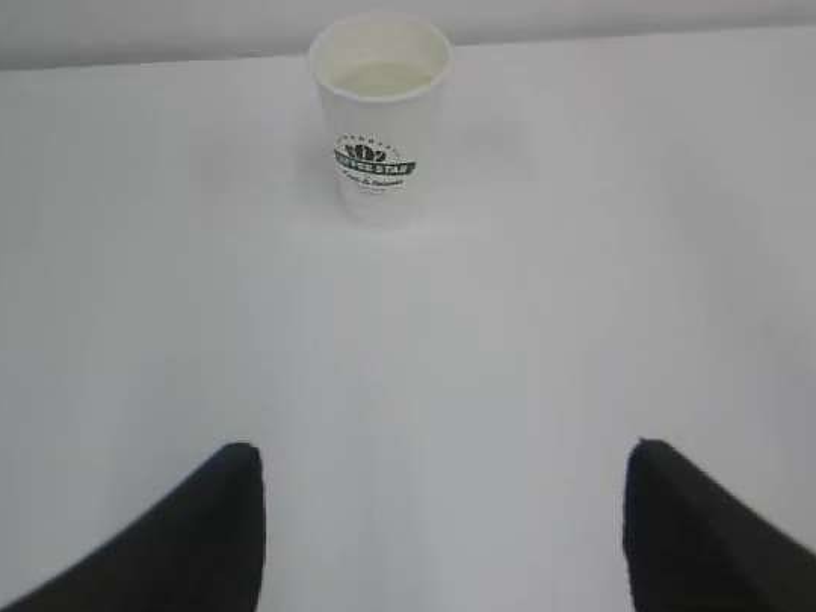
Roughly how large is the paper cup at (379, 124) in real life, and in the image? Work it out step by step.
Actual span ≈ 13.2 cm
Opposite edges: (379, 14), (379, 224)
Apparent span = 224 - 14 = 210 px
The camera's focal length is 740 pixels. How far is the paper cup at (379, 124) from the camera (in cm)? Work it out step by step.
Distance = focal length × actual span / apparent span = 740 × 13.2 / 210 = 46.5 cm
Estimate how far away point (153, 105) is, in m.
0.59
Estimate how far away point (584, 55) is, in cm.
63.9
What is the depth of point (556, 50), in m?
0.64
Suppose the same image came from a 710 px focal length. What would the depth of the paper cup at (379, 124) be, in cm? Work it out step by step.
Distance = focal length × actual span / apparent span = 710 × 13.2 / 210 = 44.6 cm
